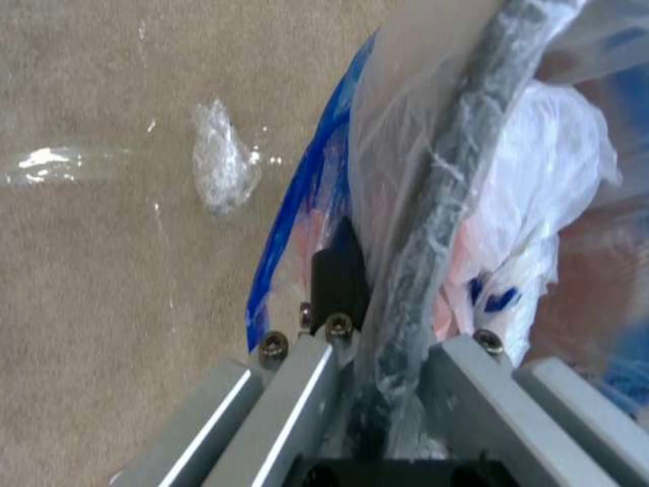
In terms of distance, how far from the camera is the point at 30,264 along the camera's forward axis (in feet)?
1.308

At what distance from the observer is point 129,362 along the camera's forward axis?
42.9 centimetres

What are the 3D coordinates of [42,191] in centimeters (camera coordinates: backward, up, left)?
(-40.4, 4.8, 34.8)

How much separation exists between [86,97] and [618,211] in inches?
21.47

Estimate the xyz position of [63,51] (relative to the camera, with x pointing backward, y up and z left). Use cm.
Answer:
(-41.3, 18.1, 32.8)

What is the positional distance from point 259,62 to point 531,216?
412mm

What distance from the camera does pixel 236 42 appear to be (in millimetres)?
472

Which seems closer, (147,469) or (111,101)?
(147,469)

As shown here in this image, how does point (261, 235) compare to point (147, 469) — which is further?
point (261, 235)

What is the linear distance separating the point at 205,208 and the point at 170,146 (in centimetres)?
7.8

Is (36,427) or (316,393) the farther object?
(36,427)

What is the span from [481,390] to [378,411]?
0.095 ft

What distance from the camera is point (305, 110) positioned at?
50.6cm

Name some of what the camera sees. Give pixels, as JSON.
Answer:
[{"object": "crumpled clear plastic scrap", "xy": [219, 163]}]

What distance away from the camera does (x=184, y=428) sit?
7.3 cm

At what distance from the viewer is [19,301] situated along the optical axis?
394 millimetres

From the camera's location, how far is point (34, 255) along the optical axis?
40.0 centimetres

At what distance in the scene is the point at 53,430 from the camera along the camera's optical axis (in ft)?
1.318
